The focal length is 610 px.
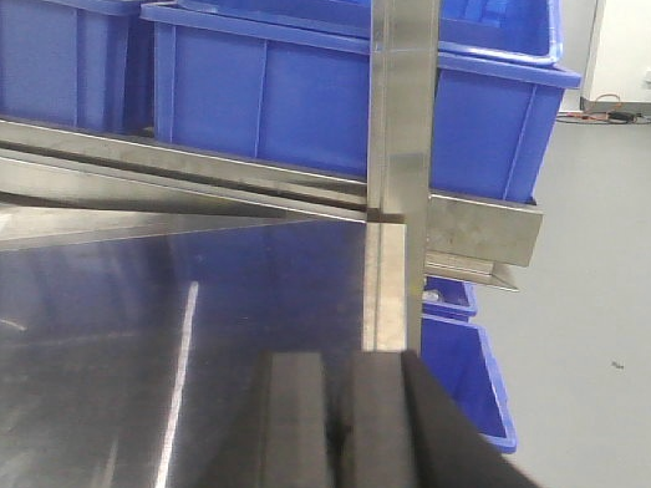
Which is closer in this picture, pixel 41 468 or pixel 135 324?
pixel 41 468

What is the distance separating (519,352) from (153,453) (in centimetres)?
149.3

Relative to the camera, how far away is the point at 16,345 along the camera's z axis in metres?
0.412

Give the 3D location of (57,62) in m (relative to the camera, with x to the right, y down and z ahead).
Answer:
(-0.299, -0.203, 0.695)

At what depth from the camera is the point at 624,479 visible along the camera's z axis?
48.94 inches

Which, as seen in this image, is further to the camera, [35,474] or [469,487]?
[35,474]

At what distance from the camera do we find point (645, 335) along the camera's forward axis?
1744 millimetres

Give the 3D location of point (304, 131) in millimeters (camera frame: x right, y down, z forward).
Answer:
(-24, -128, 695)

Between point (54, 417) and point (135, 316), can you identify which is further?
point (135, 316)

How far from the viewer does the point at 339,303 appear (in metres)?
0.471

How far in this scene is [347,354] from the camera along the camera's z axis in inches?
15.94

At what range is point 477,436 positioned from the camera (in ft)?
0.308

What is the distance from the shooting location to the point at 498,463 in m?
0.087

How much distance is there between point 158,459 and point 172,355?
96mm

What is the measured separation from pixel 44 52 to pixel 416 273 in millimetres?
478

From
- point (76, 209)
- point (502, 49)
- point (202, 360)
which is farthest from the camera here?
point (502, 49)

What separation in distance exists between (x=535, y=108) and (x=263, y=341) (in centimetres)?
41.2

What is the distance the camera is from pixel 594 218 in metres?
2.582

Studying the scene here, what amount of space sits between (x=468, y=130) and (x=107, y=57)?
407 millimetres

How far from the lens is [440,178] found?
696 mm

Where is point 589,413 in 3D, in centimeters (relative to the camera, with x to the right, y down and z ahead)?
(60.7, 39.1, 143.0)

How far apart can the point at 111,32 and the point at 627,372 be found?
1.462 m

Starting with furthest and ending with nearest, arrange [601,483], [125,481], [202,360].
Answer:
[601,483] > [202,360] > [125,481]
